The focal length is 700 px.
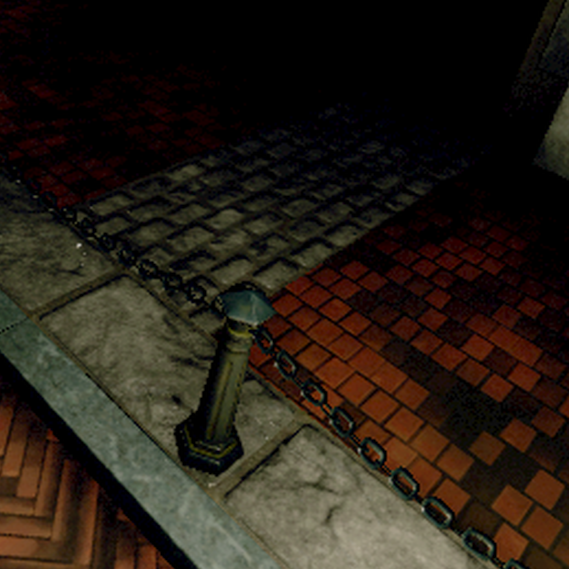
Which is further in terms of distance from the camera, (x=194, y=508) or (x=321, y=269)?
(x=321, y=269)

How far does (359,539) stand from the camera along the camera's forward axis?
9.94 ft

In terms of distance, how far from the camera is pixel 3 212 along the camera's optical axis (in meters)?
3.97

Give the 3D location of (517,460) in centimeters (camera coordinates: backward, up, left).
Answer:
(-360, -74, -99)

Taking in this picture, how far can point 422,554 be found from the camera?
3062 millimetres

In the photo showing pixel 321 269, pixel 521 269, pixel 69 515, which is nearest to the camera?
pixel 69 515

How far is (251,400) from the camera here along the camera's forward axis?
3399 mm

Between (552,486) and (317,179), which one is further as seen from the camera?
(317,179)

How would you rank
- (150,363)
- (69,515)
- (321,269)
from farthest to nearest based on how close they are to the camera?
(321,269)
(150,363)
(69,515)

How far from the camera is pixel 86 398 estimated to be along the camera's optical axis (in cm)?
314

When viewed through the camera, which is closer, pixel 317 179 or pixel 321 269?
pixel 321 269

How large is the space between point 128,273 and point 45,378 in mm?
871

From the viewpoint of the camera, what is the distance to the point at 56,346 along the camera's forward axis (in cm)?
331

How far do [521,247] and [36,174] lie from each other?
3218 millimetres

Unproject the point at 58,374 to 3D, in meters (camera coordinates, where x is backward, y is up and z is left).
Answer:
(-3.19, -0.41, 1.05)

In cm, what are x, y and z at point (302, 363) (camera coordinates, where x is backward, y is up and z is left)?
(-370, -37, -5)

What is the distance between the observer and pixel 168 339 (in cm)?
355

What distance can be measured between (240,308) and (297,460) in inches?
35.8

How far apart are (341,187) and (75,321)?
7.54 feet

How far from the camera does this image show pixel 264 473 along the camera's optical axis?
10.3 ft

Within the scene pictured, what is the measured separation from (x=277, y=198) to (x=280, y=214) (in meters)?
0.18

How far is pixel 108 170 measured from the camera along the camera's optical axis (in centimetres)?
460

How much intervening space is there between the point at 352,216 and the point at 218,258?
3.60 ft
